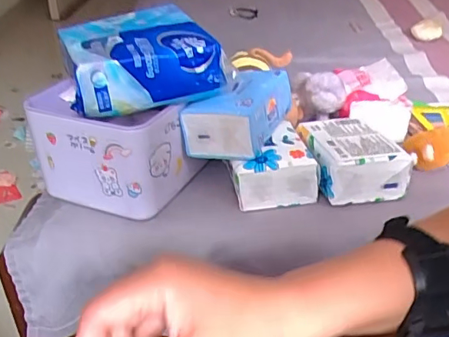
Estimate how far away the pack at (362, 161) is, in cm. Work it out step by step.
Edges: (298, 125), (405, 194)
Actual span ≈ 15.7 cm
Span in pixels = √((405 − 298)² + (194 − 125)²) = 127 px
Focal length ≈ 500 px
Depth = focal length × actual span / span in pixels = 500 × 15.7 / 127 = 61.8 cm
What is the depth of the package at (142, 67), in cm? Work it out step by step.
Edges: (70, 75), (219, 44)
Actual span ≈ 17.0 cm
Span in pixels = √((219 − 70)² + (75 − 44)²) = 152 px
Depth = focal length × actual span / span in pixels = 500 × 17.0 / 152 = 55.9 cm
